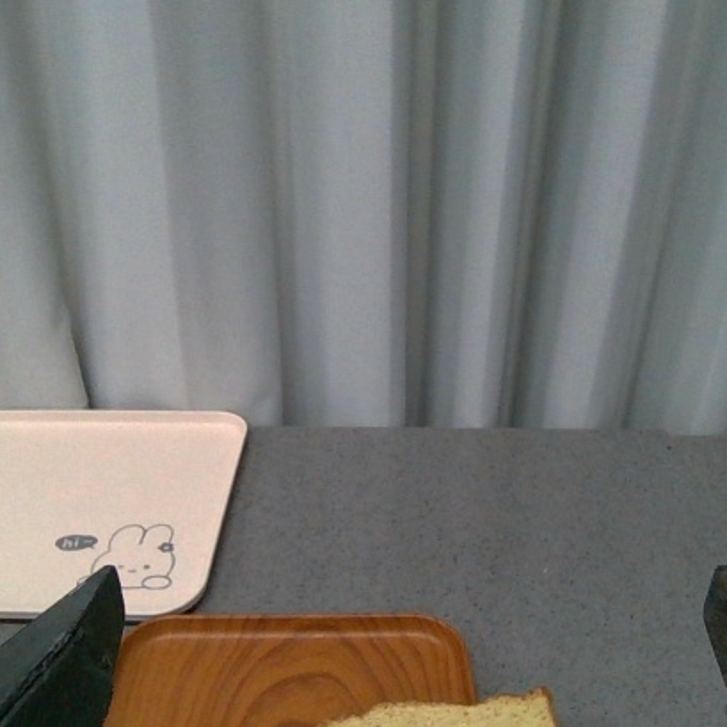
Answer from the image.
If this photo were printed on thin paper and viewed from the back against a light, which side would the orange tray at (221,699) be on, right or left?
Right.
Which side should I shove the orange tray at (221,699) from, left or right, so it slides out of the frame across the closer side edge?
Right.
